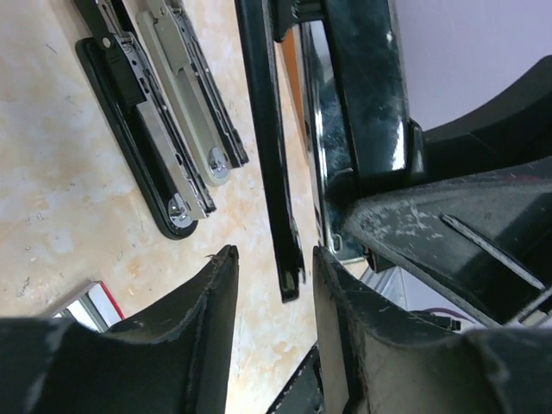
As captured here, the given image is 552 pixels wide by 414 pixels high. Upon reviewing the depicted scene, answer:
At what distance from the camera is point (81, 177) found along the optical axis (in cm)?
24.1

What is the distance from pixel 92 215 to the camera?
0.246 m

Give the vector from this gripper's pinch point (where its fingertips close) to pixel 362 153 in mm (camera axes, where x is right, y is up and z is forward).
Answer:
(28, 37, -28)

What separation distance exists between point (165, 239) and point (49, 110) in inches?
4.71

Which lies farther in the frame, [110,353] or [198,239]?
[198,239]

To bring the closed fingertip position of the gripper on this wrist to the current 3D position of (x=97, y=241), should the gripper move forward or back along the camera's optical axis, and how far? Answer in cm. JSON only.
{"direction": "forward", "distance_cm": 9.8}

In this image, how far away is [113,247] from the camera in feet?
0.839

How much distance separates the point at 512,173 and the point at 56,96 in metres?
0.249

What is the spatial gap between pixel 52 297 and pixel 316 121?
19.5cm

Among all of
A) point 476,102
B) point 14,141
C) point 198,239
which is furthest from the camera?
point 476,102

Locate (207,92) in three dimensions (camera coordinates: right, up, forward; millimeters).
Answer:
(-56, 93, 302)

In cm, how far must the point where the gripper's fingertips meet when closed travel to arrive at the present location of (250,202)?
24.4

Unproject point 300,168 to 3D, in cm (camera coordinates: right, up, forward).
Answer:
(3.2, 5.0, 48.2)

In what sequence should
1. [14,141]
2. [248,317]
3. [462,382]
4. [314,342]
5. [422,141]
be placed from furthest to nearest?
[314,342] > [248,317] > [14,141] > [422,141] > [462,382]

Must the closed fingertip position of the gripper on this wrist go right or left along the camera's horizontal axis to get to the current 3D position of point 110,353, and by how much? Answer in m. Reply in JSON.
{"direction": "left", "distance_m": 0.018}

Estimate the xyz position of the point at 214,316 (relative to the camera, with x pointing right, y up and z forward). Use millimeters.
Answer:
(-14, -25, 83)

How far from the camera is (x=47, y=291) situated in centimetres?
21.8

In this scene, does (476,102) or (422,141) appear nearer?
(422,141)

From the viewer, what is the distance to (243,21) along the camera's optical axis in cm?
9.7

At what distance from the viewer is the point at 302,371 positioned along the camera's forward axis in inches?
17.64

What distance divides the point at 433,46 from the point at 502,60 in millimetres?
111

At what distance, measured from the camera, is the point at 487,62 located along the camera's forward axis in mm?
610

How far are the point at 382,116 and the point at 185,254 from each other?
232 millimetres

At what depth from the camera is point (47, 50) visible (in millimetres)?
229

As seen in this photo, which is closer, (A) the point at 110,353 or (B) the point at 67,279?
(A) the point at 110,353

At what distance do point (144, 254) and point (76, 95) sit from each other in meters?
0.119

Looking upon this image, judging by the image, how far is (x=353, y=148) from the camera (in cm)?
12.1
